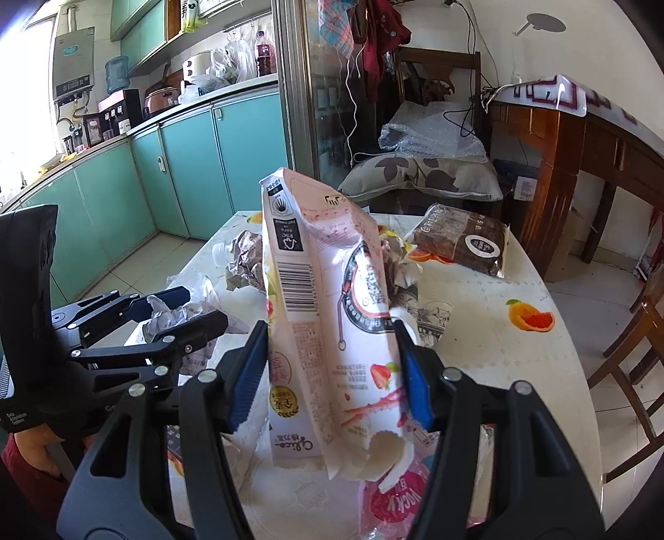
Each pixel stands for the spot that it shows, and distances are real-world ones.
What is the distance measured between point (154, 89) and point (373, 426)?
234.8cm

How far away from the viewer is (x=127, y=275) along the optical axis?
1.120 meters

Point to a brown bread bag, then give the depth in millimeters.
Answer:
(461, 241), 309 millimeters

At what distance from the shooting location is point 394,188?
2.308 ft

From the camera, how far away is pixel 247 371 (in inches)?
3.19

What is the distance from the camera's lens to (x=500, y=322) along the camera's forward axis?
230 mm

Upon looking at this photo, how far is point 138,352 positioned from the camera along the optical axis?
0.096 m

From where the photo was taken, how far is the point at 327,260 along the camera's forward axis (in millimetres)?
123

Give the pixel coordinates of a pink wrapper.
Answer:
(394, 503)

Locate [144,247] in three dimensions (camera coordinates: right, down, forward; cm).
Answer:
(-121.6, -8.5, 134.8)

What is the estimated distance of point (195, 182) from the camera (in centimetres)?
105.9

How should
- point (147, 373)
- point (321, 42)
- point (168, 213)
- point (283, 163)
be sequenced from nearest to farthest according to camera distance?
point (147, 373)
point (321, 42)
point (283, 163)
point (168, 213)

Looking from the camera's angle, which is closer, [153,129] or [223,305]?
[223,305]

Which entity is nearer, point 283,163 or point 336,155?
point 336,155

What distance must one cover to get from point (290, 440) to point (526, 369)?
8.96 inches

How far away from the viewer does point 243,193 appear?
0.992 metres

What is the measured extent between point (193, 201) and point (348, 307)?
129.0 centimetres

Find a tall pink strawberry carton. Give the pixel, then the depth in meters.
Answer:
(328, 316), 0.113 meters

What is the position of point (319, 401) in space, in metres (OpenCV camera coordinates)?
(-0.005, 0.060, 0.097)

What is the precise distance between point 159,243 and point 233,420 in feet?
5.548
